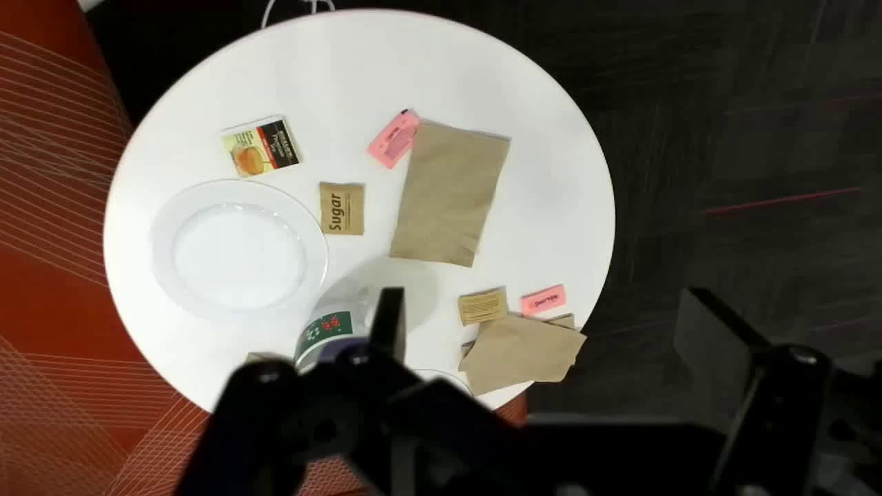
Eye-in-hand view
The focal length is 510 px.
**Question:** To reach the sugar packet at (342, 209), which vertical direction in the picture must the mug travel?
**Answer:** up

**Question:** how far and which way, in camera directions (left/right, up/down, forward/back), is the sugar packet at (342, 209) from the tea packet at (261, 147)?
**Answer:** 7.2 centimetres to the right, 5.8 centimetres down, 4.9 centimetres forward

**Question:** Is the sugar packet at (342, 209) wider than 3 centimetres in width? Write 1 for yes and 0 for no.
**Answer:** 1

